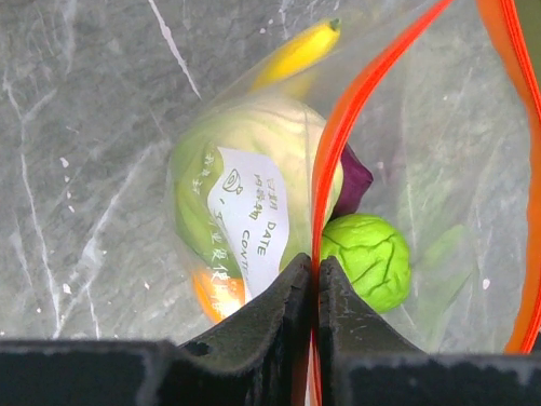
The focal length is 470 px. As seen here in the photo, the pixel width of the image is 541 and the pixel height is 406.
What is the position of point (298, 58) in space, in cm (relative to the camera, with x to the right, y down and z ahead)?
(1.7, -8.5, 27.7)

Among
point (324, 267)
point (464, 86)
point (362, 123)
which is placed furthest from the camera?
point (464, 86)

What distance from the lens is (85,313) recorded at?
325 mm

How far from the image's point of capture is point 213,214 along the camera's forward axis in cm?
21.8

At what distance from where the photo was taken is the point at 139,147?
1.115 feet

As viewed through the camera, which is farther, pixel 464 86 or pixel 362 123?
pixel 464 86

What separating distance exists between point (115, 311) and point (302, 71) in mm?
202

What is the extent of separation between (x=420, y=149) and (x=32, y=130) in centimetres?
30.0

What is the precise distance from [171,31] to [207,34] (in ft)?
0.086

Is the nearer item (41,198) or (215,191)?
(215,191)

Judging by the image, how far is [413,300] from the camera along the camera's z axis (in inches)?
15.74

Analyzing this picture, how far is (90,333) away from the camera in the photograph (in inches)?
12.83

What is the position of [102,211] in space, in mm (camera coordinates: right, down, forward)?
(-111, 6, 331)

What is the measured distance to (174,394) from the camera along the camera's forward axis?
0.037 metres

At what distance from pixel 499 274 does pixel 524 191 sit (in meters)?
0.090

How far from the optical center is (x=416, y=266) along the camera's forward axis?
0.402 m

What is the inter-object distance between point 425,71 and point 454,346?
0.837 feet

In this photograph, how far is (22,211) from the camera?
1.043ft

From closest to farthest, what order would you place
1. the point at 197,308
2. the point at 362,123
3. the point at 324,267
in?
the point at 324,267
the point at 197,308
the point at 362,123

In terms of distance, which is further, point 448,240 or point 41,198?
point 448,240

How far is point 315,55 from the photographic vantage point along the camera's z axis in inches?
10.70

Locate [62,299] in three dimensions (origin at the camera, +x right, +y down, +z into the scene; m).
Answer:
(-0.134, 0.063, 0.322)

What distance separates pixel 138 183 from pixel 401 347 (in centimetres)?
28.7
